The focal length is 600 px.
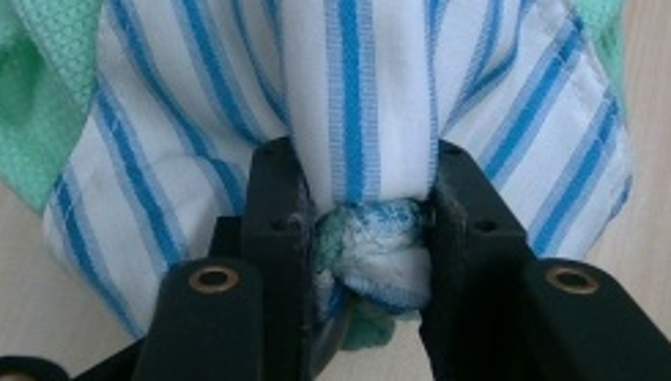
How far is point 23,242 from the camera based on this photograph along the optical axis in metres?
0.170

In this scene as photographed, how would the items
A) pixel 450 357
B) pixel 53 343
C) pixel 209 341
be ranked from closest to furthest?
pixel 209 341, pixel 450 357, pixel 53 343

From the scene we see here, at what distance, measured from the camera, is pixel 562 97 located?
0.108 m

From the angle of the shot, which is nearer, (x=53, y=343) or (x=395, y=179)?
(x=395, y=179)

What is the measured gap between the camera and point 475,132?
0.339 feet

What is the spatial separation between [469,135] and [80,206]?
7.0cm

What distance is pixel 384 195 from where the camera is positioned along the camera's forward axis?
8.9cm

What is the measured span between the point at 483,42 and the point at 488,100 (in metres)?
0.013

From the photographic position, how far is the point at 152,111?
10.8 cm

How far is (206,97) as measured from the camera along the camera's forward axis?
0.333ft

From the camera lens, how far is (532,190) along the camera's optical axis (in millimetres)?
103

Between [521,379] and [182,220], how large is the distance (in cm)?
5.6

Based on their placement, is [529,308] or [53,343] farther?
[53,343]

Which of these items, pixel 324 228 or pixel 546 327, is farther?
pixel 324 228

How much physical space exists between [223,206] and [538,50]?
6.3cm

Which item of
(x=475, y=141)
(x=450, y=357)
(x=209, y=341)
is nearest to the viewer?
(x=209, y=341)

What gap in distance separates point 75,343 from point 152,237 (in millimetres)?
88

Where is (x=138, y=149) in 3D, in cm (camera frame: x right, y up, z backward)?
(-3.6, 0.8, -10.6)

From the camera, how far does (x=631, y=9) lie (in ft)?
0.747

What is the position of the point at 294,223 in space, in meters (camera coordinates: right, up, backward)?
(-0.006, -0.004, -0.079)

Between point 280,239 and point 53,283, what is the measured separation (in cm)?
12.1

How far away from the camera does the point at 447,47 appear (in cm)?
9.2

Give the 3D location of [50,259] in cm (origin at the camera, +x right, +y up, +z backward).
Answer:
(-8.3, -2.0, -17.0)
